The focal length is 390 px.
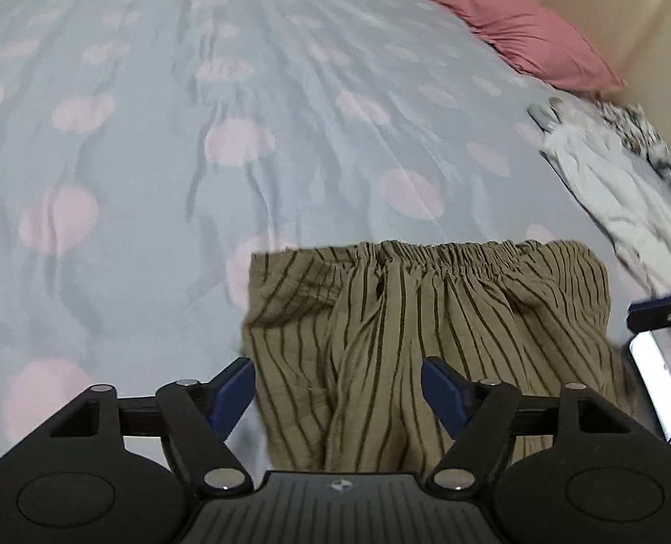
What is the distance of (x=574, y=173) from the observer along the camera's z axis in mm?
523

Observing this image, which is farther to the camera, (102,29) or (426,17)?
(426,17)

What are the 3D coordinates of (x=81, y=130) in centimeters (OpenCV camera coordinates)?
(-27.2, -15.0, 33.3)

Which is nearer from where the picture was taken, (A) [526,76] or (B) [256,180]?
(B) [256,180]

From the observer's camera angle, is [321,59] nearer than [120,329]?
No

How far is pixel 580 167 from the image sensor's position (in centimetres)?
52.6

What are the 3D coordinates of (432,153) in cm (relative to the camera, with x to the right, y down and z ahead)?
(12.2, -15.0, 46.7)

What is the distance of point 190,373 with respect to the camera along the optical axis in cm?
24.5

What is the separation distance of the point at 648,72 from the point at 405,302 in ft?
4.079

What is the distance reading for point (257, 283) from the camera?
25.5 cm

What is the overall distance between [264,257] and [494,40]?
39.45 inches

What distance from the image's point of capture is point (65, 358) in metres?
0.220

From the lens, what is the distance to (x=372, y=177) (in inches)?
15.92

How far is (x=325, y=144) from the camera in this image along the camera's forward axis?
413mm

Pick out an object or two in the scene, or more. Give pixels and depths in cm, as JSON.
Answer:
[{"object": "pink pillow", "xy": [527, 30], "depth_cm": 82.0}]

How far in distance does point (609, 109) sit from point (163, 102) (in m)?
1.098

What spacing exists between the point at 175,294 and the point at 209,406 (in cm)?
19.0

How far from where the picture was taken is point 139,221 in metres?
0.296
